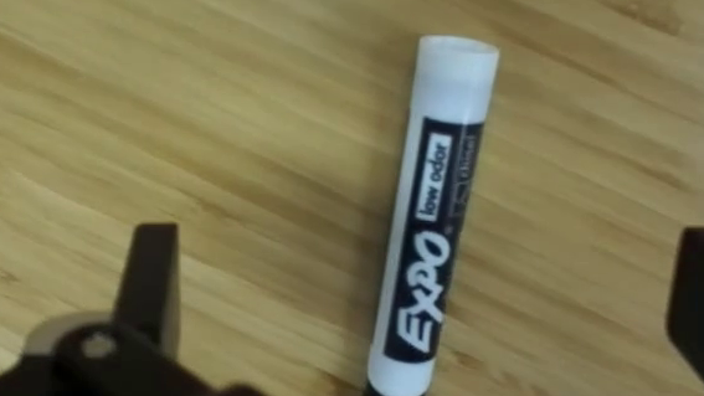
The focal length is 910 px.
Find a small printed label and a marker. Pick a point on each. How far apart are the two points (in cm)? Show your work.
Small printed label: pixel (451, 140), depth ≈ 21.7 cm
Marker: pixel (456, 63), depth ≈ 21.2 cm
Gap in the image plane ≈ 1.8 cm
Depth gap = 21.7 - 21.2 = 0.5 cm
Straight-line distance = √(gap in the image plane² + depth gap²) = √(1.8² + 0.5²) = 1.9 cm
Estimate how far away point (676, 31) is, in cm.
21.2
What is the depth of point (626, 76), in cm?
21.8
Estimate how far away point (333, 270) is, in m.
0.247
